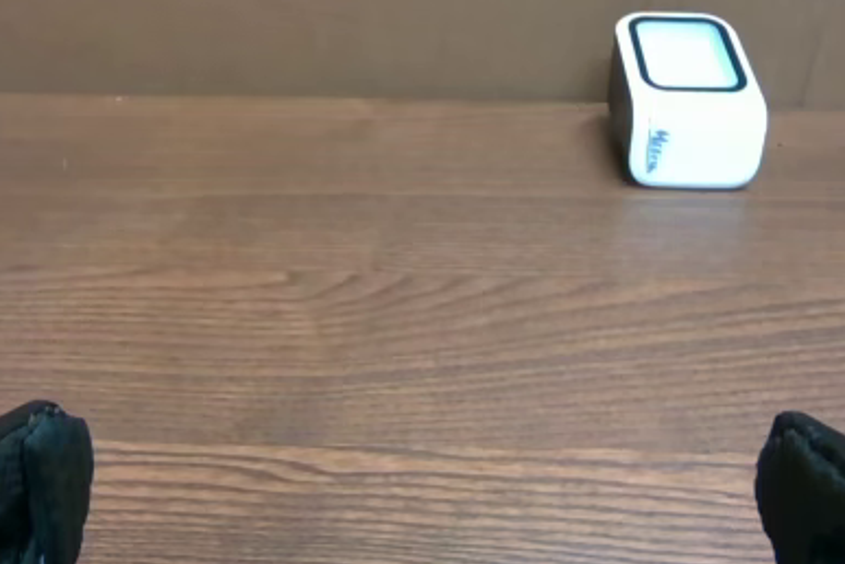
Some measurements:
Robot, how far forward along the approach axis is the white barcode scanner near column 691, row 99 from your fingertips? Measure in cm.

38.3 cm

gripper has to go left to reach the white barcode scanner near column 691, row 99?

No

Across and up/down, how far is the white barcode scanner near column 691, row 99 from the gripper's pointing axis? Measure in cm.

Right by 18.4 cm, then down by 8.1 cm

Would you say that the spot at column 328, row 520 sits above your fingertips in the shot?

No

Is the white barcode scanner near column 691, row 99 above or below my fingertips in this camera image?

Above

